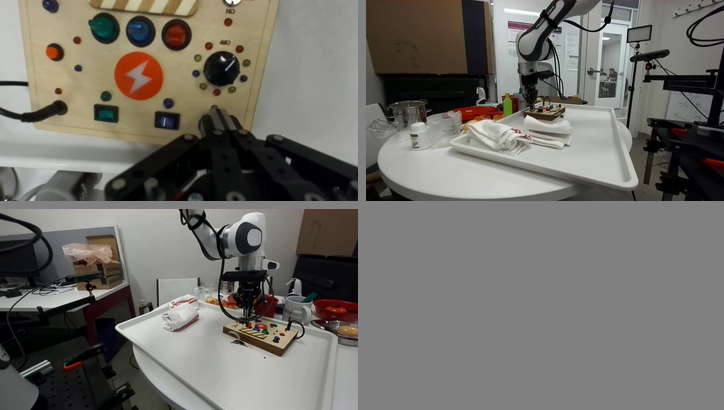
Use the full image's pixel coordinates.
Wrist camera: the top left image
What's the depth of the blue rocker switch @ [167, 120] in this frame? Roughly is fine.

7 inches

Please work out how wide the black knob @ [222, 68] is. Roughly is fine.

1 inch

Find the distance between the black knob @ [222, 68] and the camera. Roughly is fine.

6 inches

